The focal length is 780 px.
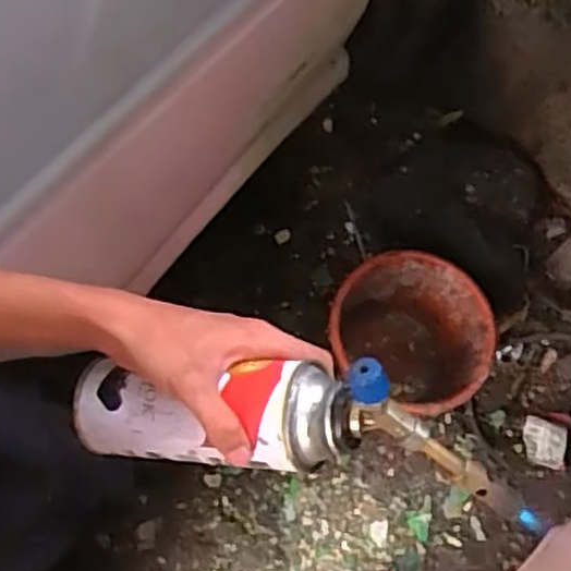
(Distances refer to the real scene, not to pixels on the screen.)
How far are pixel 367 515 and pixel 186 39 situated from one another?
3.102ft

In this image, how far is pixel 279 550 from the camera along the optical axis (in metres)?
1.36

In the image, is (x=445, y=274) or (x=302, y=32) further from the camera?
(x=445, y=274)

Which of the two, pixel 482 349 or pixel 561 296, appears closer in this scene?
pixel 482 349

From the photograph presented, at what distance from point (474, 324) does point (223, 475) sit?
1.699ft

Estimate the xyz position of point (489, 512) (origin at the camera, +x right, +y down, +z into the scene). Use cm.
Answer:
(36.4, 40.5, 140.0)

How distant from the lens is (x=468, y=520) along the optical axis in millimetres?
1395

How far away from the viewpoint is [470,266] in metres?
1.45

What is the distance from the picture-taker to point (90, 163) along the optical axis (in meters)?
0.75

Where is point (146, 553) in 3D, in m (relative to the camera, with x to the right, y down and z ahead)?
(-0.240, 0.463, 1.338)

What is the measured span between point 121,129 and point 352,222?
0.82m

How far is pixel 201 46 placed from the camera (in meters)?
0.76

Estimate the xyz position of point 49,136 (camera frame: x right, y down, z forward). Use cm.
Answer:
(-20.8, -13.1, 68.1)

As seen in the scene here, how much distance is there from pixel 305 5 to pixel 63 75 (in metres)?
0.32

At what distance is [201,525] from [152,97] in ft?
2.81

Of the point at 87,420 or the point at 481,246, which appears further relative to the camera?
the point at 481,246

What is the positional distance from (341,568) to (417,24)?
0.93 m

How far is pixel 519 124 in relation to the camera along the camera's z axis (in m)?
1.47

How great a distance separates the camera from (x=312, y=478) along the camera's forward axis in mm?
1402

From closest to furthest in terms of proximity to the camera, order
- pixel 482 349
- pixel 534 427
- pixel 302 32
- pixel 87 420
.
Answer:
pixel 87 420 → pixel 302 32 → pixel 482 349 → pixel 534 427

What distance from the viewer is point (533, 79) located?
1.36 m

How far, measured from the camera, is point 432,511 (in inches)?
54.87

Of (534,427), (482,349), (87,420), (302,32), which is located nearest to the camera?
(87,420)
